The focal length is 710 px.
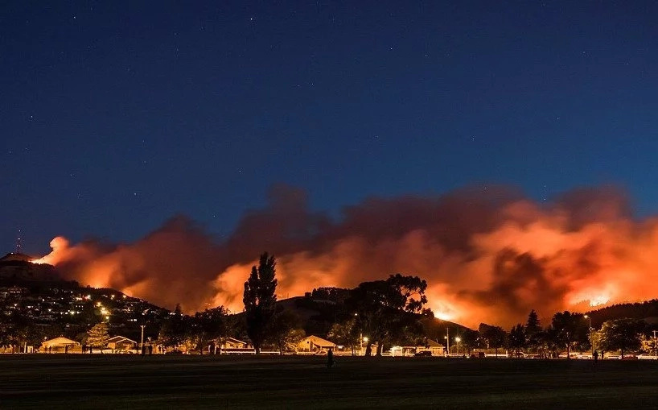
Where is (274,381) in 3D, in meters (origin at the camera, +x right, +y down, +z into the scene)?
(-2.41, 7.82, 31.56)

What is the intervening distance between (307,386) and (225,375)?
10.3m

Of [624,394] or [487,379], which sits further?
[487,379]

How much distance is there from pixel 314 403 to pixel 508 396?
6672mm

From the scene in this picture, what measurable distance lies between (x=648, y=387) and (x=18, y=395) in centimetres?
2318

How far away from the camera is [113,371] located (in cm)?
4269

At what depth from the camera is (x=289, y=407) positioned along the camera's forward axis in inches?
740

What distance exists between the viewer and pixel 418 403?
19.8m

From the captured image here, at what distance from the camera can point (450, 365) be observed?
60.7 metres

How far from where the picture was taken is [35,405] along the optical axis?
1938cm

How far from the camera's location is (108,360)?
238 ft

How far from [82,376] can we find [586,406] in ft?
86.4

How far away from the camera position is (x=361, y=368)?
165 feet

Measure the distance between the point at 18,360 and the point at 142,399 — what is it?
199 feet

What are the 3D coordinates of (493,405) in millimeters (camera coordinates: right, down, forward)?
(4456, 5425, 19250)

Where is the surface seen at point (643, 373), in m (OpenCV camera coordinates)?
(19.44, 10.38, 43.88)

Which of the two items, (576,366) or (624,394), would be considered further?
(576,366)

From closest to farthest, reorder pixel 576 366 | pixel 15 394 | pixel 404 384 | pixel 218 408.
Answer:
pixel 218 408 → pixel 15 394 → pixel 404 384 → pixel 576 366

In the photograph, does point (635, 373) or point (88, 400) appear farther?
point (635, 373)

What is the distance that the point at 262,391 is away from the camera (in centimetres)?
2505

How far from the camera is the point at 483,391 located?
24.8 meters

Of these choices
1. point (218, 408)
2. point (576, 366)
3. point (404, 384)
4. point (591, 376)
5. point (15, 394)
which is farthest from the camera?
point (576, 366)

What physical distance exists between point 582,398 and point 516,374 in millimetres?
19925
